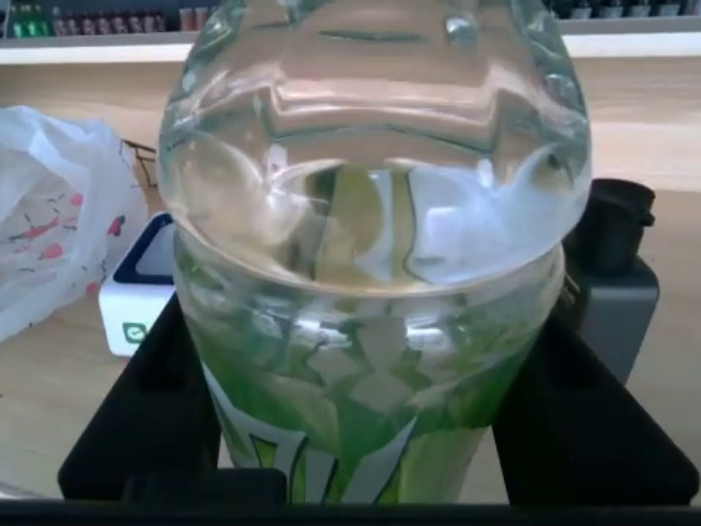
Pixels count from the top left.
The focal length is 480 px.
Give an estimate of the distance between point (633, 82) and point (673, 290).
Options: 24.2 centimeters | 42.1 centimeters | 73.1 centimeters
24.2 centimeters

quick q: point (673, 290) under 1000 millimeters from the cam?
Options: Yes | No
Yes

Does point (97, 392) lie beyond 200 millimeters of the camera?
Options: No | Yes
Yes

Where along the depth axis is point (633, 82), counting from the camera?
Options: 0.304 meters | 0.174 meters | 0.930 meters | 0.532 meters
0.532 meters

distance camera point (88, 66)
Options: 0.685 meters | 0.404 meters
0.685 meters

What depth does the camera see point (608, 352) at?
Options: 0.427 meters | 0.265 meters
0.265 meters

